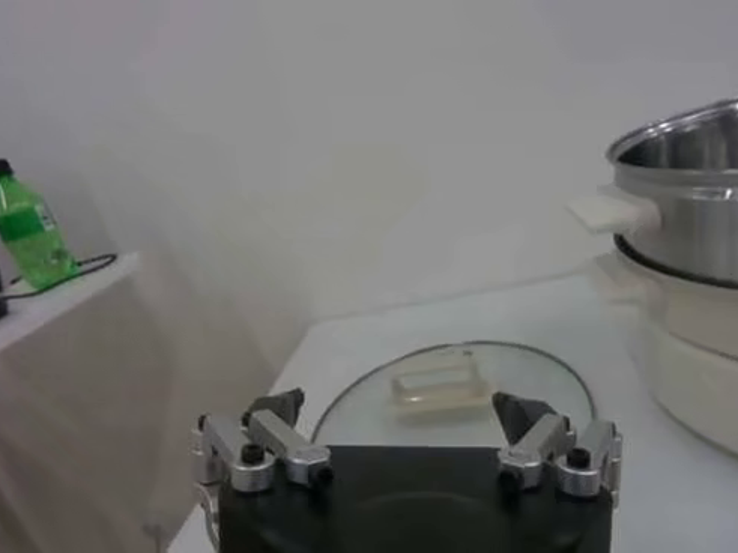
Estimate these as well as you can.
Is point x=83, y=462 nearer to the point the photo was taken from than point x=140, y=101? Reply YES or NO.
NO
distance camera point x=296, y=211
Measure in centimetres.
77.1
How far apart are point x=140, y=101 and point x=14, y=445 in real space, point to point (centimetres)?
89.4
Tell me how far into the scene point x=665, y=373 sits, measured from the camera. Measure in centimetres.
39.0
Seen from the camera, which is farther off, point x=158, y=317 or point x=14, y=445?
point x=14, y=445
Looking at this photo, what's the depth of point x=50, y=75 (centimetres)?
77.2
